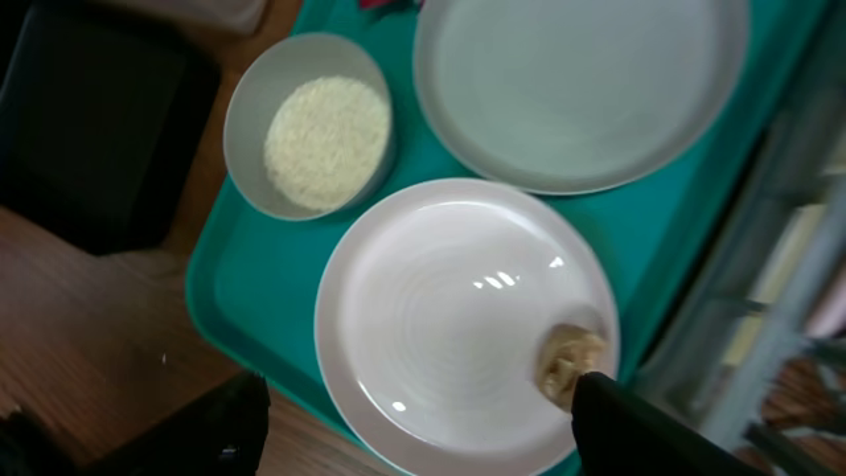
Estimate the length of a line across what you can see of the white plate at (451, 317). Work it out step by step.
Real size ≈ 18.7 cm
Edges: (315, 327), (617, 327)
Size in the image = 617 - 315 = 302 px
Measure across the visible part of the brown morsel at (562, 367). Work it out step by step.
Real size ≈ 4.5 cm
Edges: (545, 395), (587, 329)
Size in the image = √((587 - 545)² + (395 - 329)²) = 78 px
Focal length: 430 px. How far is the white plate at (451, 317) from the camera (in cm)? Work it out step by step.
Depth = focal length · real size / size in the image = 430 · 18.7 / 302 = 26.6 cm
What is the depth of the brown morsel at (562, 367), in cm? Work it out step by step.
Depth = focal length · real size / size in the image = 430 · 4.5 / 78 = 24.8 cm
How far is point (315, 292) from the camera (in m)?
0.31
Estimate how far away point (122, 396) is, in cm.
36.1
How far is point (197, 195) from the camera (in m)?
0.35
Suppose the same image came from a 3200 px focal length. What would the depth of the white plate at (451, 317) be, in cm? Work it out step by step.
Depth = focal length · real size / size in the image = 3200 · 18.7 / 302 = 198.1 cm
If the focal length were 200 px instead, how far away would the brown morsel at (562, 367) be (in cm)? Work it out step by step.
Depth = focal length · real size / size in the image = 200 · 4.5 / 78 = 11.5 cm
